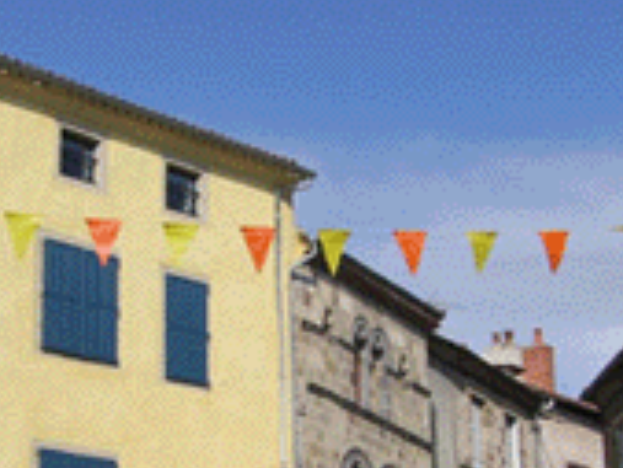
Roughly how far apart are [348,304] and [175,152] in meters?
4.61

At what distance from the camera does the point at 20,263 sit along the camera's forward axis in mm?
22621

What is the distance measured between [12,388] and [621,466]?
57.1 feet

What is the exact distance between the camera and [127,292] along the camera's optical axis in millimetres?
23886

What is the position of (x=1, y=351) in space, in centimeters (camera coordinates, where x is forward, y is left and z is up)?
(2218, 423, -161)

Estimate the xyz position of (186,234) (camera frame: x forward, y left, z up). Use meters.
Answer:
(15.83, 1.21, 0.00)

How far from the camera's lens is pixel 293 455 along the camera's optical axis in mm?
25279

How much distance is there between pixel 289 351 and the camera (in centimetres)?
2579

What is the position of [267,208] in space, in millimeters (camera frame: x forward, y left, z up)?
(26699, 727, 412)

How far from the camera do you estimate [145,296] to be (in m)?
24.1

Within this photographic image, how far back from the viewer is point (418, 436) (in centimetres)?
3018

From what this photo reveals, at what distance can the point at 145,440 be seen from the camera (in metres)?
23.4

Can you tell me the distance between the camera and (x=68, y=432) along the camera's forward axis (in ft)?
73.9

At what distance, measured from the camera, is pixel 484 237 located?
1459cm

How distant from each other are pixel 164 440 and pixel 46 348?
91.9 inches

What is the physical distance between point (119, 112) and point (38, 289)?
336 cm
